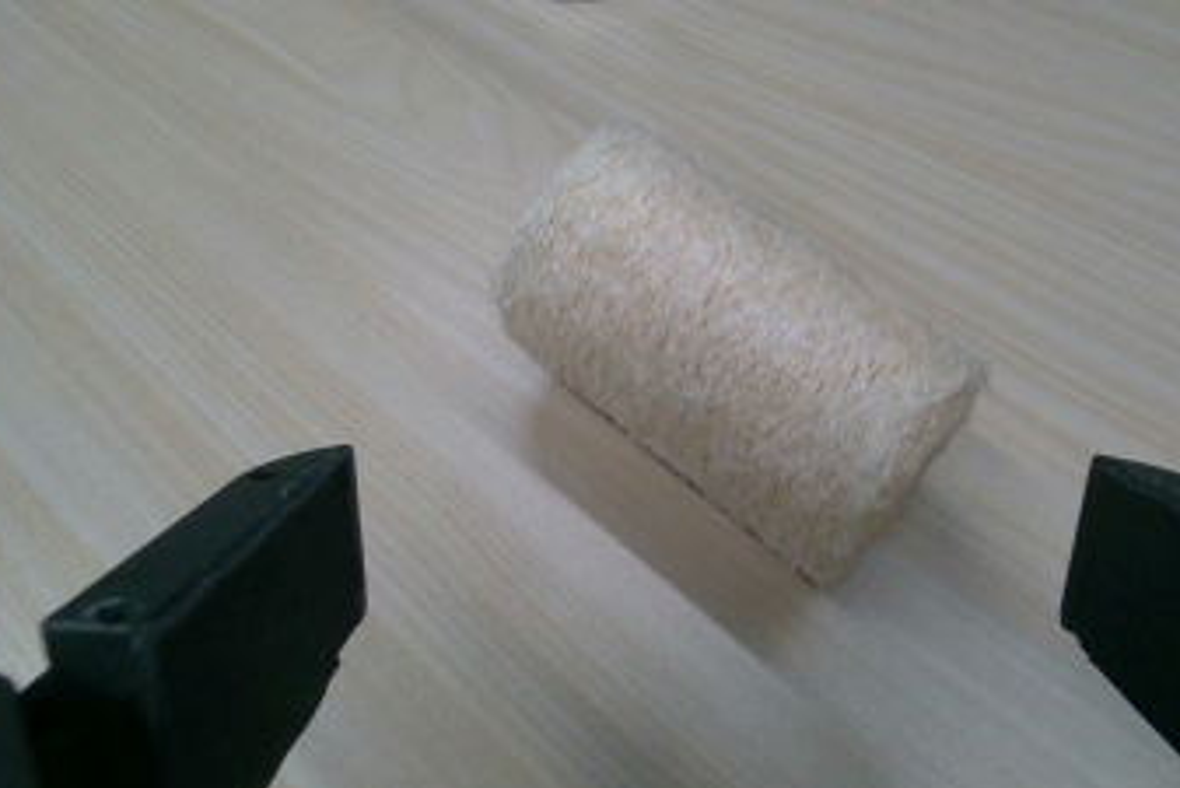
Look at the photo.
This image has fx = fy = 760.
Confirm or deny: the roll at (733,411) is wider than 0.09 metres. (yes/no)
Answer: No
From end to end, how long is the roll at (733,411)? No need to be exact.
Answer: Roughly 0.08 metres
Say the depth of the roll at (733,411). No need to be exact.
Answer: Roughly 0.12 metres
